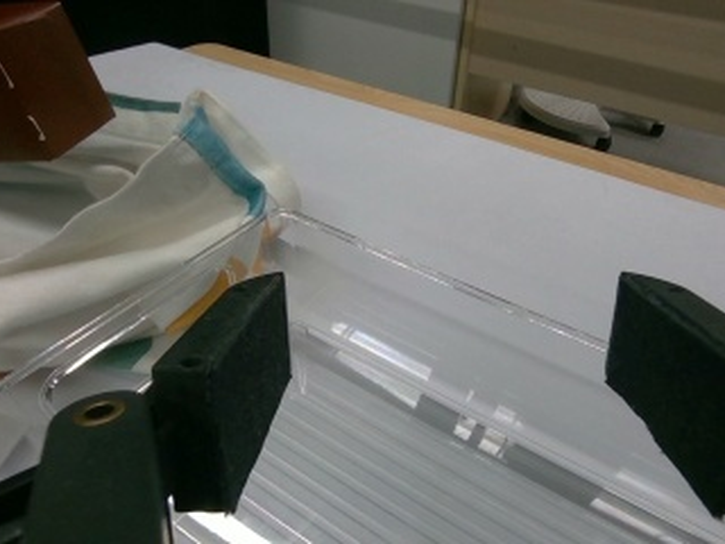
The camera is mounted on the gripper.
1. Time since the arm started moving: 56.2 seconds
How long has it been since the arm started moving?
It has been 56.2 seconds since the arm started moving.
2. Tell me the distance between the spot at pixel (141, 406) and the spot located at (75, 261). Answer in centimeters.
Roughly 17.6 cm
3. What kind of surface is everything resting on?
Things are resting on a white tabletop with a wood-coloured edge.
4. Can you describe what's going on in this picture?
A pair of dark gripper fingers is held open over a clear plastic container on a white table. To the left there's a crumpled pale cloth with coloured patches, and part of a brown box-like object is at the edge. Behind the table you can see some furniture and a bit of the floor.
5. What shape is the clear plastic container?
It looks rectangular, with rounded corners.
